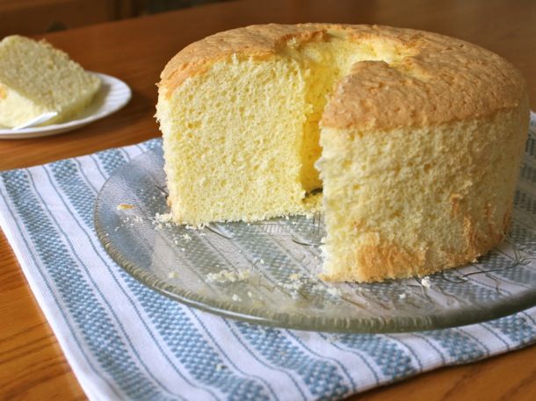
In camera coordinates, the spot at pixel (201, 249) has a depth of 668mm.
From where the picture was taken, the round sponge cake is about 602mm away.
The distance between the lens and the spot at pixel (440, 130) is 606mm.
